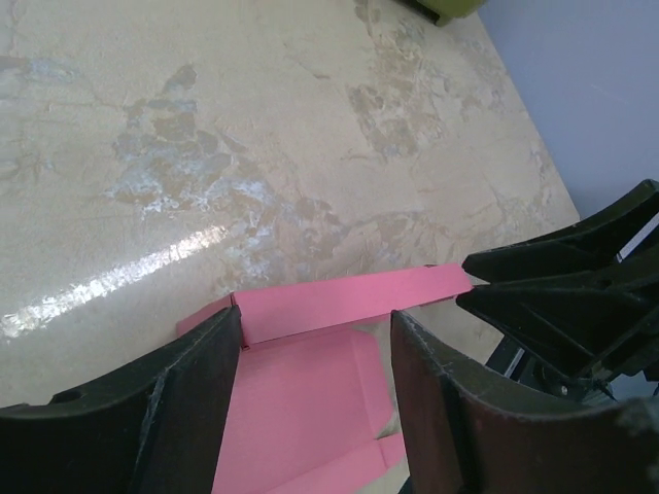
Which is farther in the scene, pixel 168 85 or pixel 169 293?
pixel 168 85

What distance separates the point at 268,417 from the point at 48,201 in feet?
0.559

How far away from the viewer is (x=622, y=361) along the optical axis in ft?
0.724

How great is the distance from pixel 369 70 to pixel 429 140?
0.098 metres

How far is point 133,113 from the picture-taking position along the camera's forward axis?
245mm

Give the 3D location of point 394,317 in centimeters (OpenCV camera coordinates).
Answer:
(2.0, 2.3, 13.7)

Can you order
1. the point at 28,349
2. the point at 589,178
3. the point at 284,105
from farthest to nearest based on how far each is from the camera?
the point at 589,178
the point at 284,105
the point at 28,349

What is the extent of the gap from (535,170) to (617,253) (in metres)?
0.380

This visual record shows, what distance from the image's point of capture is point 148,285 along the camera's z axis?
0.733 feet

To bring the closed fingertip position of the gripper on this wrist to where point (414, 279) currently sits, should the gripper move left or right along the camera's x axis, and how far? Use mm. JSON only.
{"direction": "right", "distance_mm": 53}

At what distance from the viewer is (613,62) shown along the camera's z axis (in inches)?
22.54

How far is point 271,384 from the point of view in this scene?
24.9cm

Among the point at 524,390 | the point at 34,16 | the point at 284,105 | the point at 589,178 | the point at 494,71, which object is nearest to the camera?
the point at 524,390

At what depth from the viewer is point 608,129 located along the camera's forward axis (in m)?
0.606

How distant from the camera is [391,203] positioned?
1.210 ft

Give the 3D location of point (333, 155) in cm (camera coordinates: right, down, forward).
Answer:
(-0.3, -8.0, 34.0)

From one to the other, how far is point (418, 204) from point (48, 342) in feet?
1.019

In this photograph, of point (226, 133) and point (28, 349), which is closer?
point (28, 349)

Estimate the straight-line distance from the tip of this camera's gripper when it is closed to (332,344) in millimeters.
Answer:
143

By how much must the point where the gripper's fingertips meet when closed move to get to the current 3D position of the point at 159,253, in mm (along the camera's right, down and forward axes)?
(-95, -22, 84)

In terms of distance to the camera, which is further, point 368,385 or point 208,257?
point 368,385

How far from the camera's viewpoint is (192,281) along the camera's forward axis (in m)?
0.239

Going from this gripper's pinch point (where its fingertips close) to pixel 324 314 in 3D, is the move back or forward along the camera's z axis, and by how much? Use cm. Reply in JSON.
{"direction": "forward", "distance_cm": 3.5}

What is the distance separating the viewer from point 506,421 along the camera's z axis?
0.171 ft

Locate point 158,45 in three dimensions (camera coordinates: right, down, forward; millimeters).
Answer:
(-120, -138, 268)

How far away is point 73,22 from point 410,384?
28.0 centimetres

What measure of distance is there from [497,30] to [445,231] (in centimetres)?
44.4
